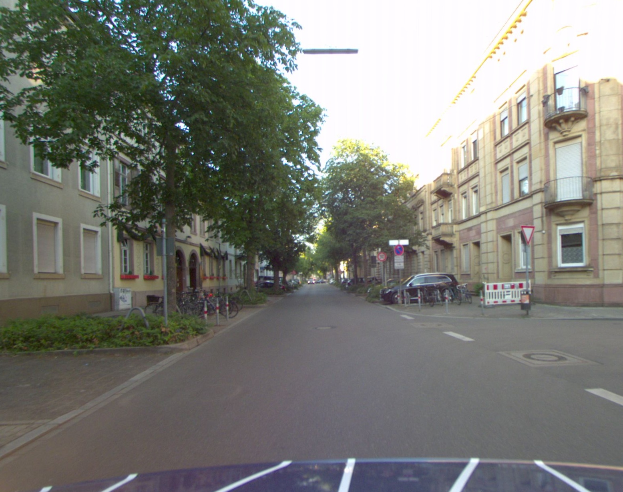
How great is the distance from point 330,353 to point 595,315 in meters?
10.9

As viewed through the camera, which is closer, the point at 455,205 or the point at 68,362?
the point at 68,362

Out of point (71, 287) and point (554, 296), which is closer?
point (554, 296)

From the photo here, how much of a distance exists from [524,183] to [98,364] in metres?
18.7

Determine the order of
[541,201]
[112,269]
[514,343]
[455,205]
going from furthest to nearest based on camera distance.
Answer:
[455,205], [112,269], [541,201], [514,343]

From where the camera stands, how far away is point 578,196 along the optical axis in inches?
553

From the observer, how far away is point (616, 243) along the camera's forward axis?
1301cm

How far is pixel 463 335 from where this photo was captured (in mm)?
9336

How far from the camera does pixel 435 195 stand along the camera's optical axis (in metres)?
27.2

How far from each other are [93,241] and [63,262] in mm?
2403

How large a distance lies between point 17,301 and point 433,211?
27.4 metres

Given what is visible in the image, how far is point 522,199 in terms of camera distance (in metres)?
16.9

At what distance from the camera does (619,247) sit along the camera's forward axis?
1295cm

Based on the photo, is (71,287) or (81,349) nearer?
(81,349)

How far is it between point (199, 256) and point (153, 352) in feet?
79.1

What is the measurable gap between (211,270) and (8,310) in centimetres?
2298

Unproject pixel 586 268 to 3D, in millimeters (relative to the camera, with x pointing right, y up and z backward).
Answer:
(11276, -896, -13616)

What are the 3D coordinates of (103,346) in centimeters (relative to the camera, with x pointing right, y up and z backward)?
(-471, -237, -887)

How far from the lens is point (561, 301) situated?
46.0 ft

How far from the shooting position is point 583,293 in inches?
526

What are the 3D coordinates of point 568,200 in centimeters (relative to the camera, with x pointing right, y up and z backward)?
(1081, 190, -1426)

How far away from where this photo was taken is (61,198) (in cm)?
1529

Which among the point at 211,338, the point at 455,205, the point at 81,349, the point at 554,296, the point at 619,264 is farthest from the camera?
the point at 455,205
